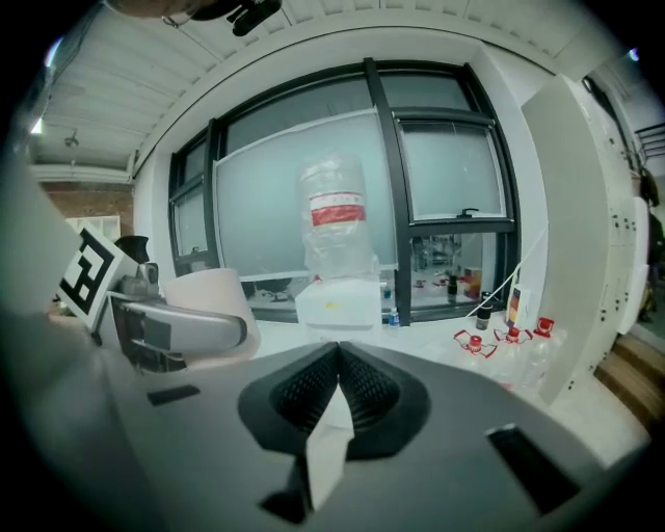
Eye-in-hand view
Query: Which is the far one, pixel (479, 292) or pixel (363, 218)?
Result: pixel (479, 292)
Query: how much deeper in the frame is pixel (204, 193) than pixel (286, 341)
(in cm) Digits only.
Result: 17.6
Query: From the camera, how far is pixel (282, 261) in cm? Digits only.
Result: 122.5
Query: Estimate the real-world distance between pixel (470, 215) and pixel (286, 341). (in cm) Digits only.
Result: 152.1
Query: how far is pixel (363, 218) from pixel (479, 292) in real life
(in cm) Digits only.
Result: 131.6
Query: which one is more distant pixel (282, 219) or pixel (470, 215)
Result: pixel (282, 219)
